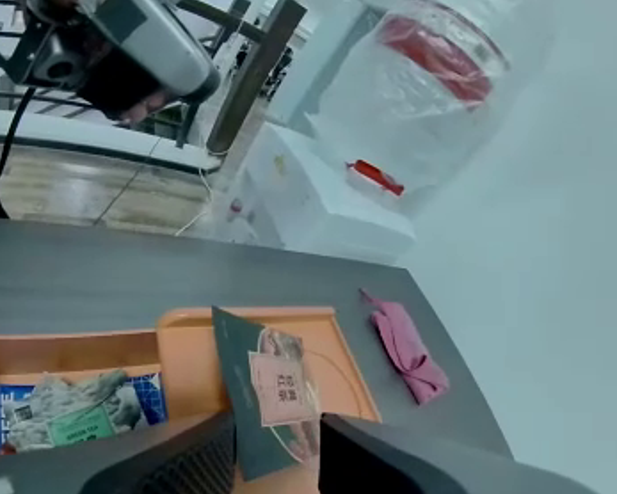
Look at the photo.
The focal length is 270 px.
Of the spot at pixel (296, 63) and the spot at pixel (367, 402), the lower depth value goes to the spot at pixel (367, 402).
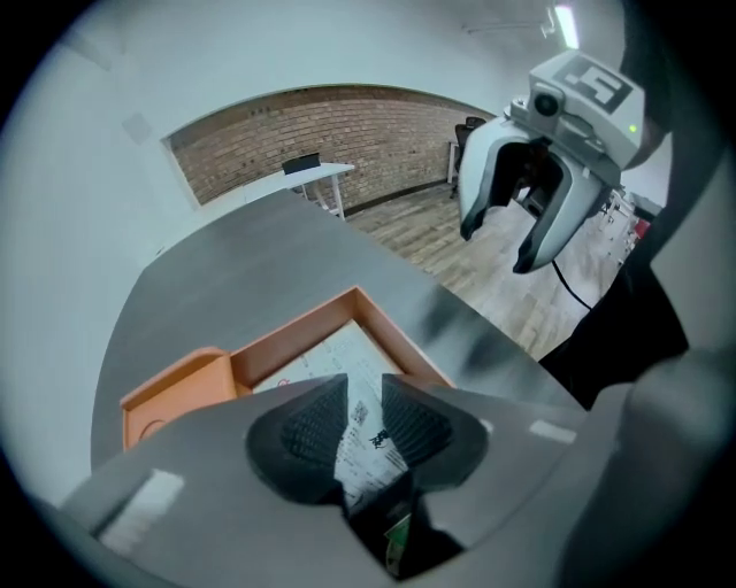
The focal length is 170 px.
Of the white printed packet at pixel (362, 446) and the spot at pixel (342, 316), the lower depth value goes to the white printed packet at pixel (362, 446).
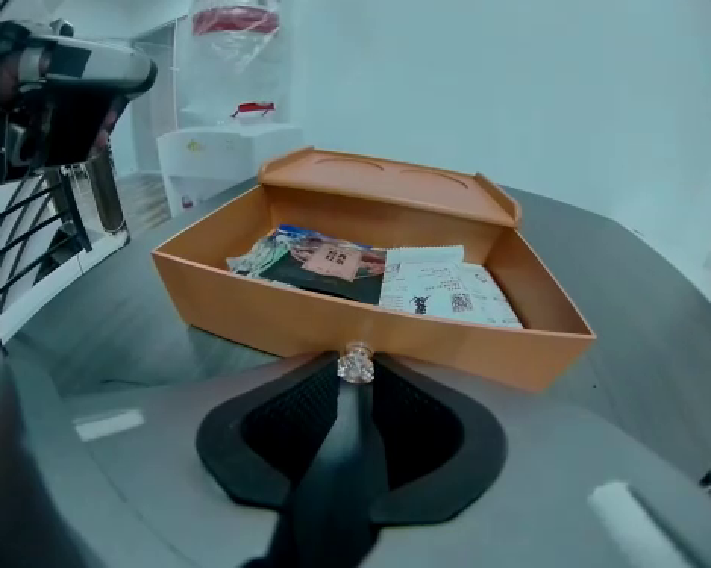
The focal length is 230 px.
Of the open orange cardboard box at pixel (329, 320) and the spot at pixel (537, 206), the lower depth value goes to the open orange cardboard box at pixel (329, 320).
